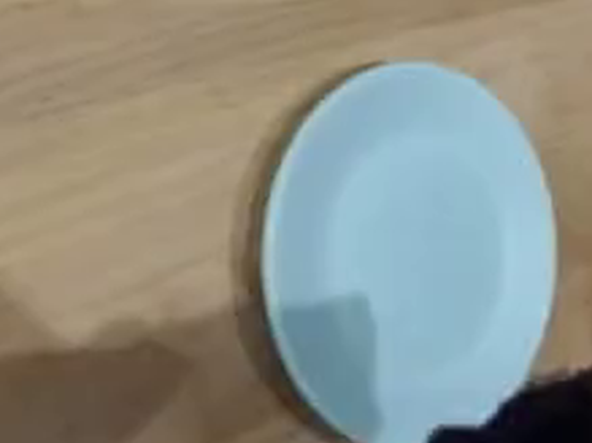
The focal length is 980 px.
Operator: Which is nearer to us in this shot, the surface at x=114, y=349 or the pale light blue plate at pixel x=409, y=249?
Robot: surface at x=114, y=349
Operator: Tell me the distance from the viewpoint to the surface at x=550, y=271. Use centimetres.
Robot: 31.9
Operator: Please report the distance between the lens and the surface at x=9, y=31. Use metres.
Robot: 0.229
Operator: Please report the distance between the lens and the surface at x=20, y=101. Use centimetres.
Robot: 23.0
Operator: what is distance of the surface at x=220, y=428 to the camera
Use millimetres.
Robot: 256
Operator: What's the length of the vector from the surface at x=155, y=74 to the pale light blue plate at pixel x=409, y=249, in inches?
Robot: 3.6
